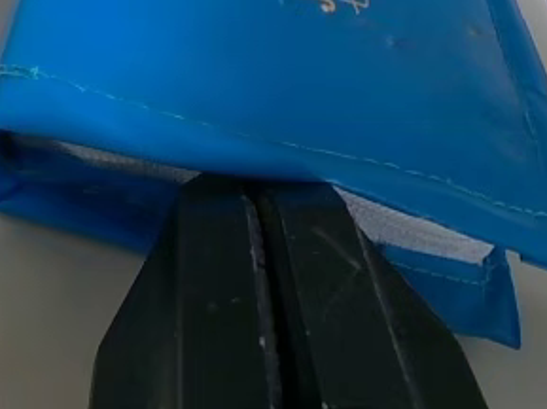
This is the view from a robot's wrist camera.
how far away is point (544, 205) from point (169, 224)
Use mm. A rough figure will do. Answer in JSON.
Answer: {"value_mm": 50}
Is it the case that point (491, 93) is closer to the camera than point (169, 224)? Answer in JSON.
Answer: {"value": false}
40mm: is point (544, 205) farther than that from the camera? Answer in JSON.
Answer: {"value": true}
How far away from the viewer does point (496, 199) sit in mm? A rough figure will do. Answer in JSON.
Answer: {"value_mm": 99}
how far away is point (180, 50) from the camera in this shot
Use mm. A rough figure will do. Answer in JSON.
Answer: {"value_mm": 93}
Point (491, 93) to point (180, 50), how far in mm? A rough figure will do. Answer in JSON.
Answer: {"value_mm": 49}
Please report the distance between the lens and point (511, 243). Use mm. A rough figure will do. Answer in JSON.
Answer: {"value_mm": 95}
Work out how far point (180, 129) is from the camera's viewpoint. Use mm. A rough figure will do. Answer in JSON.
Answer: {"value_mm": 84}
